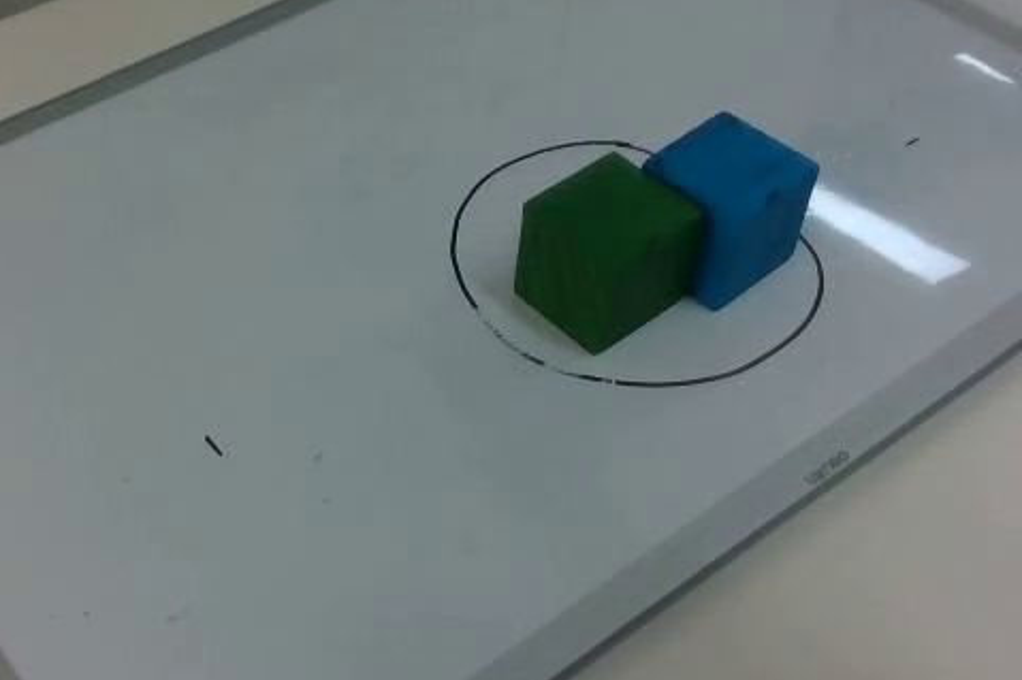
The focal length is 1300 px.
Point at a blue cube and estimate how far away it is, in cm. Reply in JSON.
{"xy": [749, 184], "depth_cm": 51.5}
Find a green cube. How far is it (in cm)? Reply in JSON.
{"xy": [611, 237], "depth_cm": 50.0}
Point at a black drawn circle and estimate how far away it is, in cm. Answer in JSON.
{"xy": [820, 286], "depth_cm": 54.9}
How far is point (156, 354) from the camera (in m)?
0.537
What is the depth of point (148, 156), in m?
0.624
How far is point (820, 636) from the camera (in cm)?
44.2
